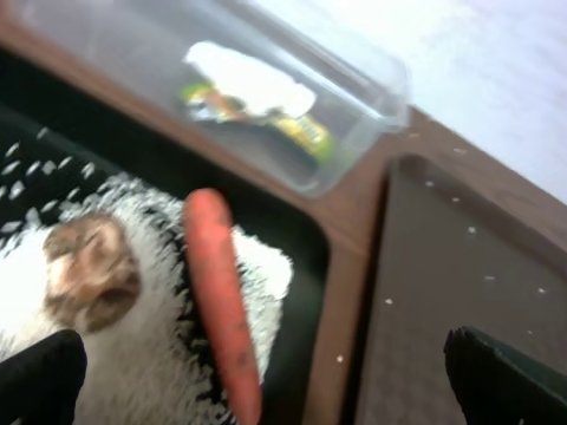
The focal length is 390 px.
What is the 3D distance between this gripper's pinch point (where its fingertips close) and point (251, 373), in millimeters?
103

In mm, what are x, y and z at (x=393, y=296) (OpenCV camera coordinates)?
(83, 64, 294)

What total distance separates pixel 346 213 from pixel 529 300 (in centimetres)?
21.2

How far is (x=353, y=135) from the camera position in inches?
10.75

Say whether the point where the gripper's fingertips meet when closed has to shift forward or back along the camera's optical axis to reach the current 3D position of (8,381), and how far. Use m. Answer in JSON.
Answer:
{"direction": "back", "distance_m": 0.031}

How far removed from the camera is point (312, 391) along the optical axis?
8.51 inches

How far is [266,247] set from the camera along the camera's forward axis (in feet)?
0.853

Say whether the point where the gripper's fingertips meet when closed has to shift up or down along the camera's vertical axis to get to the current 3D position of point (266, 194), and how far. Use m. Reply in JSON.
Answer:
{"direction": "up", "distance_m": 0.045}

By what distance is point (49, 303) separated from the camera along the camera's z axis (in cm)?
17.4

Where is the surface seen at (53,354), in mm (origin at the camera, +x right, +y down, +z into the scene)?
(-48, 30, 78)

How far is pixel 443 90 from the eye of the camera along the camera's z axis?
556mm

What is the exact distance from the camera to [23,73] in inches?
8.59

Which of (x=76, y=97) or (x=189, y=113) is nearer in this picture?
(x=76, y=97)

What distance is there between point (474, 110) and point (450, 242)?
0.917ft

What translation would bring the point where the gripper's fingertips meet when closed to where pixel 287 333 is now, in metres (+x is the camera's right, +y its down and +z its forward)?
(0.007, 0.036, 0.125)

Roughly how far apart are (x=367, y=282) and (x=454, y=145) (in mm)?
339

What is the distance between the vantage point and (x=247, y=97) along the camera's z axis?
288 millimetres

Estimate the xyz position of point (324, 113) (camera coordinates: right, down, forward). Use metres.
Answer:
(0.029, -0.071, 0.278)

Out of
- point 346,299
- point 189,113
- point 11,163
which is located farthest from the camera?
point 189,113

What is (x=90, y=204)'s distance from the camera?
220 millimetres

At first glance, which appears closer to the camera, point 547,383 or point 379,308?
point 547,383

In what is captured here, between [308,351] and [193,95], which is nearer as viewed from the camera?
[308,351]

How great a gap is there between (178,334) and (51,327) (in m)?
0.060

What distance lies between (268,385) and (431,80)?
1.637 feet

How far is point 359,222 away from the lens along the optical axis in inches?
13.13

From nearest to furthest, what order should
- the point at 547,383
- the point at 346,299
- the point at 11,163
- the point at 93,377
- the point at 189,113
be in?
the point at 547,383 → the point at 93,377 → the point at 11,163 → the point at 346,299 → the point at 189,113
